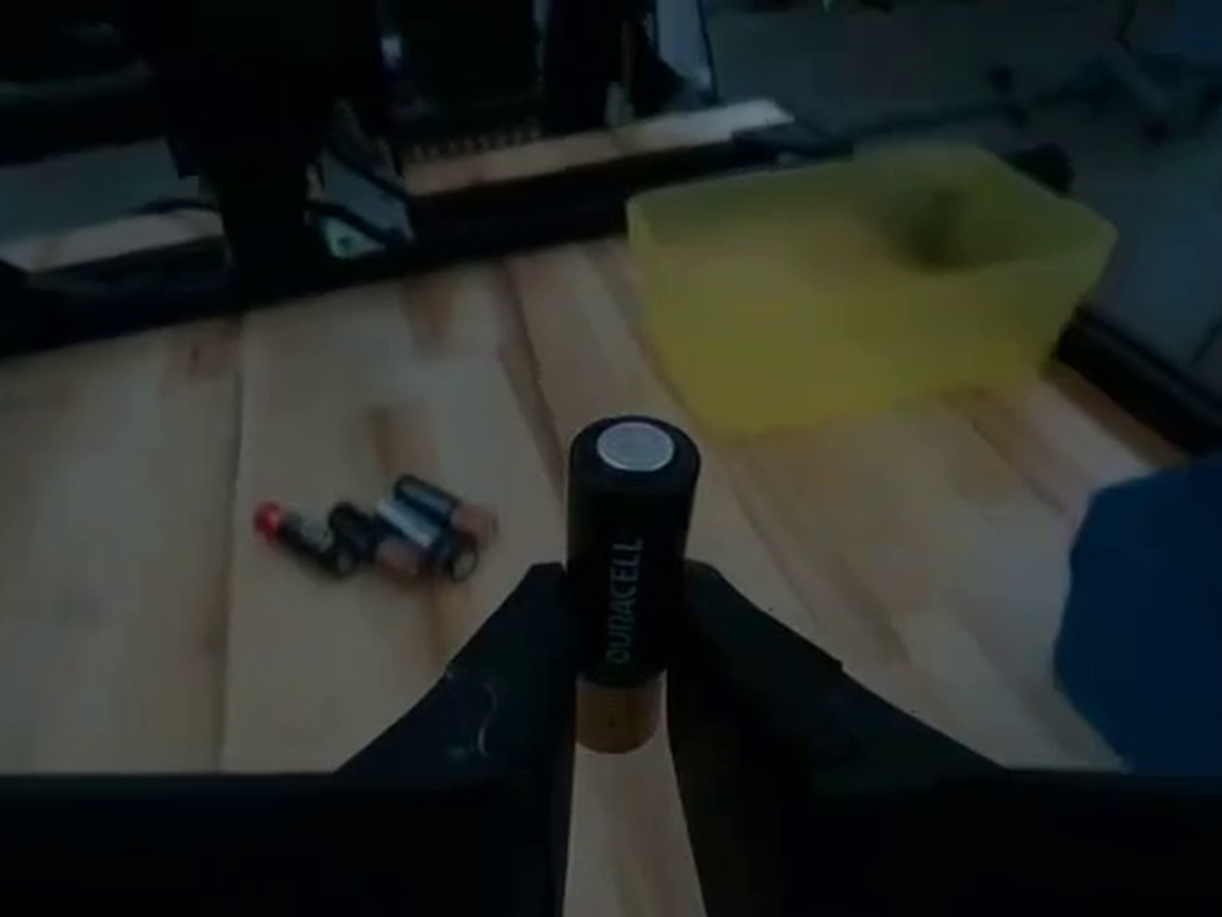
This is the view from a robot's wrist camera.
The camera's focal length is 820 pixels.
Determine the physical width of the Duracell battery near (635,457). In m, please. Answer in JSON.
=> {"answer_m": 0.013}
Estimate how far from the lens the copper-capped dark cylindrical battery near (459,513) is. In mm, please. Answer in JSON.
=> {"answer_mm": 326}
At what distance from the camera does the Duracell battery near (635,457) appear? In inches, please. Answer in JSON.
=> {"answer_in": 3.3}
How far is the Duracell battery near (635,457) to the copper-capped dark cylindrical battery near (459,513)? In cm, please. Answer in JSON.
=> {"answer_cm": 24.6}
